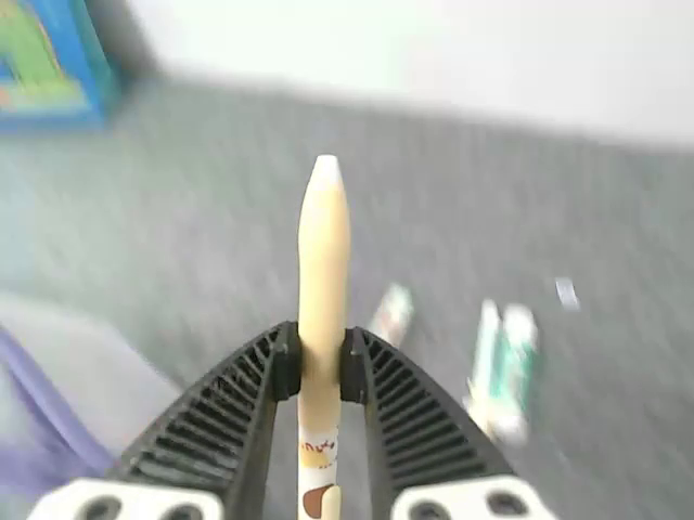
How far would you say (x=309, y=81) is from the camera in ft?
2.054

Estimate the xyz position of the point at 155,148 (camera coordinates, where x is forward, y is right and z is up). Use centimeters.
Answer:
(59.0, -22.2, 12.8)

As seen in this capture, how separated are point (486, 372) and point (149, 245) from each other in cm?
34.0

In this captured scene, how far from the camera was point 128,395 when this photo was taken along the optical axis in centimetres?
39.1

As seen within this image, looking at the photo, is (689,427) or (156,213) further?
(156,213)

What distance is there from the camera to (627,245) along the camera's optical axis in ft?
1.291

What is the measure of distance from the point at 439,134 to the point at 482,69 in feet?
0.291

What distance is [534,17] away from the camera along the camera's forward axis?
47.9 cm

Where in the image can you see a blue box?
(43,54)

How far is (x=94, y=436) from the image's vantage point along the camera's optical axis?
375 millimetres

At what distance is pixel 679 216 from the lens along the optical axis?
401 millimetres

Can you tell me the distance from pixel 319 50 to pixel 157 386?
418 millimetres

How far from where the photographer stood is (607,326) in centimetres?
35.5

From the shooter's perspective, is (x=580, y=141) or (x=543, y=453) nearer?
(x=543, y=453)

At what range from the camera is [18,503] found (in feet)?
1.163

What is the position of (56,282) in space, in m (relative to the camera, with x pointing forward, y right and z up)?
(0.485, -0.278, -0.026)

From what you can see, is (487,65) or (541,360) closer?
(541,360)

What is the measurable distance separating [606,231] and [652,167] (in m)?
0.088

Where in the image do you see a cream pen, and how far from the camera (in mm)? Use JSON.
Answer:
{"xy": [324, 260], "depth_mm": 114}
